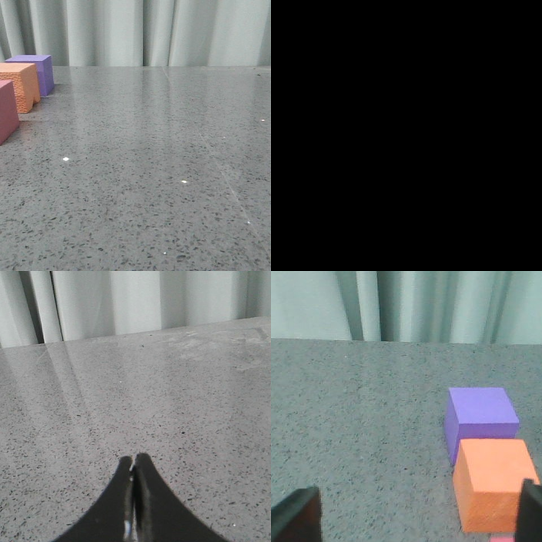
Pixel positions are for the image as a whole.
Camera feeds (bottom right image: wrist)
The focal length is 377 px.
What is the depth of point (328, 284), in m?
0.541
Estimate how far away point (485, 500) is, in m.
0.307
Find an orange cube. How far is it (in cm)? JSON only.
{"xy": [493, 486], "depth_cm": 30.5}
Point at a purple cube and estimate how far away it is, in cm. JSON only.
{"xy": [481, 416], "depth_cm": 37.2}
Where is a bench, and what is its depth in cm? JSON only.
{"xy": [325, 424], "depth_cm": 43.8}
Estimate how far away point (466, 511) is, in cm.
32.5
